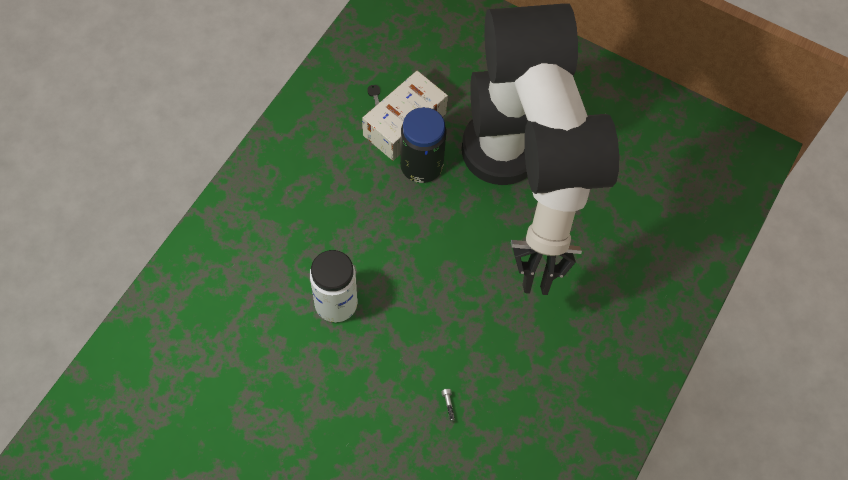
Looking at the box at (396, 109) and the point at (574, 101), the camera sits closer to the point at (574, 101).
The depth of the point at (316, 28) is 2.95 meters.
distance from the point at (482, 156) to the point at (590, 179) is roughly 0.34 meters
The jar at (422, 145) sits 1.66 meters from the camera.
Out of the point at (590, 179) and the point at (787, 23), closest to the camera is the point at (590, 179).
